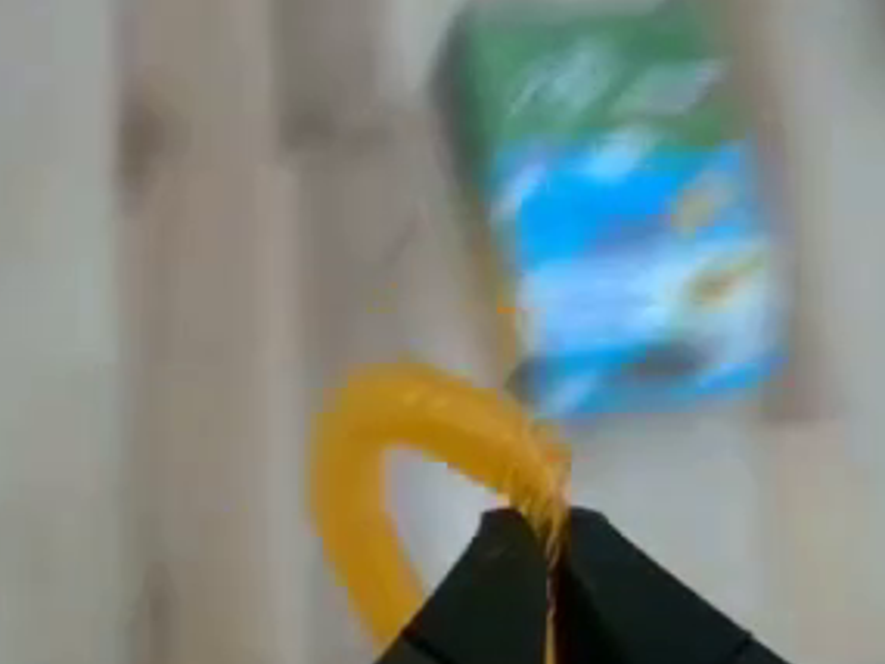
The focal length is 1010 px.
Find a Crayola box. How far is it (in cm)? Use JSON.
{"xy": [628, 240], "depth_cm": 27.1}
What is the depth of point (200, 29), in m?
0.285
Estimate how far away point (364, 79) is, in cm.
29.3
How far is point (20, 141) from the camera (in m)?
0.266
